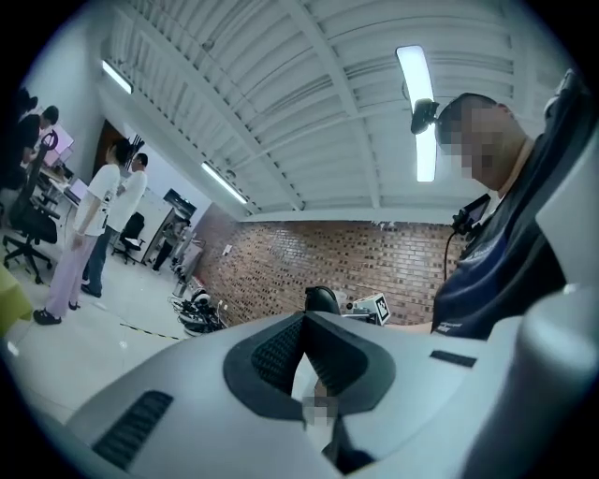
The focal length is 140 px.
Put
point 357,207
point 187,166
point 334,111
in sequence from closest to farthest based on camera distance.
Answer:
point 334,111 → point 357,207 → point 187,166

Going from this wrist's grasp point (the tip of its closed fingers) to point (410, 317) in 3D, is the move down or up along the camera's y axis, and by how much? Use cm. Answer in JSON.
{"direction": "down", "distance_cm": 72.6}

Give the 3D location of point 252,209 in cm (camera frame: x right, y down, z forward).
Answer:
(-138.8, -88.2, 376.1)

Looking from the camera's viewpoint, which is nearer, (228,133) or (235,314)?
(228,133)

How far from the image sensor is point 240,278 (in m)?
2.691

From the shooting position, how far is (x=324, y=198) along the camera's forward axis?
259.3 cm

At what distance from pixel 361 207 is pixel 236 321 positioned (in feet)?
9.439

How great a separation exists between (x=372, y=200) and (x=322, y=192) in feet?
2.939

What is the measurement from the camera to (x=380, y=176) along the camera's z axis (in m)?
1.713

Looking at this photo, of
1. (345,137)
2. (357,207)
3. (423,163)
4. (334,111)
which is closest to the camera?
(423,163)

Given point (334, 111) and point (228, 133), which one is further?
point (228, 133)

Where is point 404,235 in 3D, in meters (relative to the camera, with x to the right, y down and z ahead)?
(1.300, -0.070, 1.575)

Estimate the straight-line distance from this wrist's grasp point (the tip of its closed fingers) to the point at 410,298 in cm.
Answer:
167.2

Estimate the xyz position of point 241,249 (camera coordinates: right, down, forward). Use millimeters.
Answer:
(-1457, 204, 3213)

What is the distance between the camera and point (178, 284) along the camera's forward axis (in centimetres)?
261.7

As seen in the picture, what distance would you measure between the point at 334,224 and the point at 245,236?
2.264 meters

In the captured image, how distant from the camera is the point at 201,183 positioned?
288.4cm

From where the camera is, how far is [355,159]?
165.0 cm

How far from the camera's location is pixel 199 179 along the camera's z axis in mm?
2816

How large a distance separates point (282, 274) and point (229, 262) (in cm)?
169.9

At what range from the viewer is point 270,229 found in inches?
119.29

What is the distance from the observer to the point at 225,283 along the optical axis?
2851 millimetres

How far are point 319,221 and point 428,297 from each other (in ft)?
6.185

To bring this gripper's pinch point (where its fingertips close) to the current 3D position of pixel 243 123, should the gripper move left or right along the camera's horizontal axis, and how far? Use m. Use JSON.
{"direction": "left", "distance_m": 0.858}

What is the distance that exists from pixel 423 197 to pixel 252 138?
2673mm

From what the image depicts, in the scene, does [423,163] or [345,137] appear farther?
[345,137]

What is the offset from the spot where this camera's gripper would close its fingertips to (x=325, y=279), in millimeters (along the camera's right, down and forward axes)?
(296, 459, 1723)
